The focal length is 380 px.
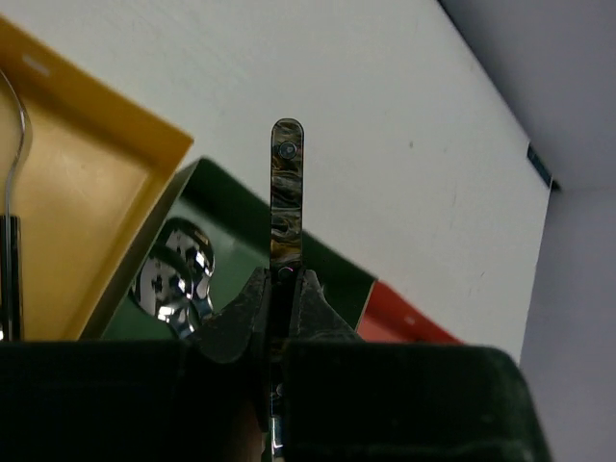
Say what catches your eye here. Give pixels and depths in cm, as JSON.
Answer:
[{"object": "utensil", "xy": [287, 183], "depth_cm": 14.2}]

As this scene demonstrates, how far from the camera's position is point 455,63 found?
21.70 inches

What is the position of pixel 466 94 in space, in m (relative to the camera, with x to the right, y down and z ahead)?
(0.249, -0.211, 0.565)

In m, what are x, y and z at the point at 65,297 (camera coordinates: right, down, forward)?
(-0.156, 0.042, 0.248)

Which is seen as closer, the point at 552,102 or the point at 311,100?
the point at 311,100

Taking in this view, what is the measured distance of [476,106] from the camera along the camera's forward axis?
583 mm

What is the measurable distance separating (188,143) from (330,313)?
0.583 feet

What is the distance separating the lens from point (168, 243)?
27.9 centimetres

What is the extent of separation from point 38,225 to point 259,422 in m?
0.230

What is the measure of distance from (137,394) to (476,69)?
2.242ft

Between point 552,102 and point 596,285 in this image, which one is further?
point 596,285

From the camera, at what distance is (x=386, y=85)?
1.490 ft

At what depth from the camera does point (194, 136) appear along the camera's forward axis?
30.8 centimetres

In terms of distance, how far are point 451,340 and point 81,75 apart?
0.407 meters

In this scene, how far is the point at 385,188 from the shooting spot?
445 millimetres

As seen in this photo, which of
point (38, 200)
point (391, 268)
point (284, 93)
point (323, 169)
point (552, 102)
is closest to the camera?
point (38, 200)

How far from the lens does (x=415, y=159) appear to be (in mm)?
482

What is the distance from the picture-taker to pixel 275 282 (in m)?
0.137
